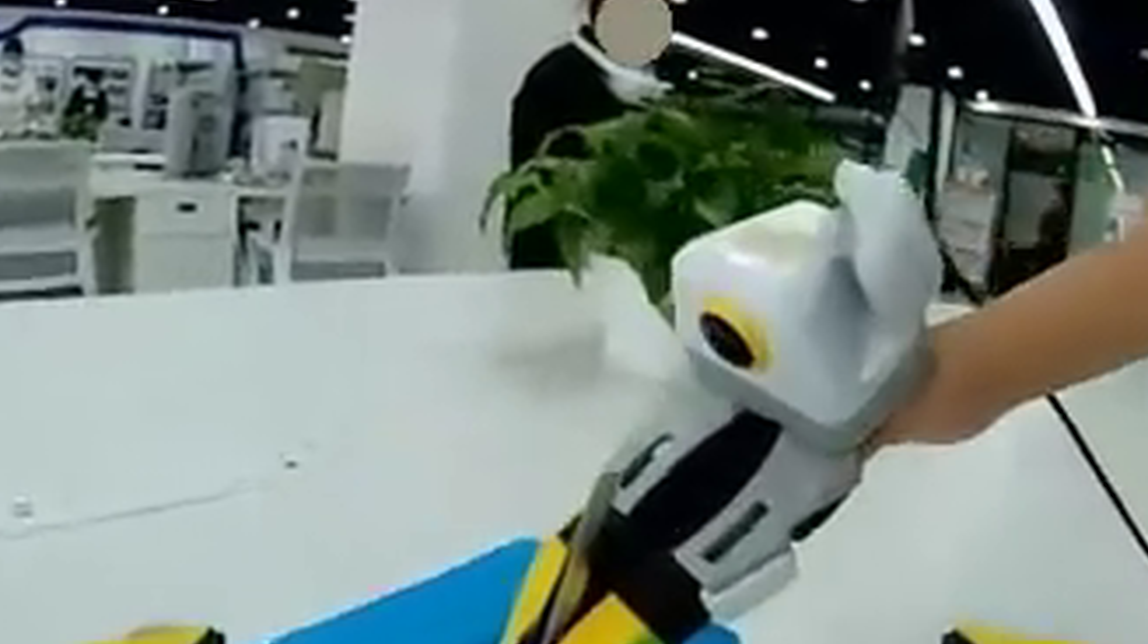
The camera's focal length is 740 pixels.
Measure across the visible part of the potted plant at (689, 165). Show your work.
Physical size ~ 29.7 cm
Opposite edges: (577, 278), (762, 92)
Size in pixels = sqrt((762 - 577)**2 + (278 - 92)**2) = 262 px
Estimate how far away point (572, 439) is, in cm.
61.6
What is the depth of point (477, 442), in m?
0.581
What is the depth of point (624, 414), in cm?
69.2
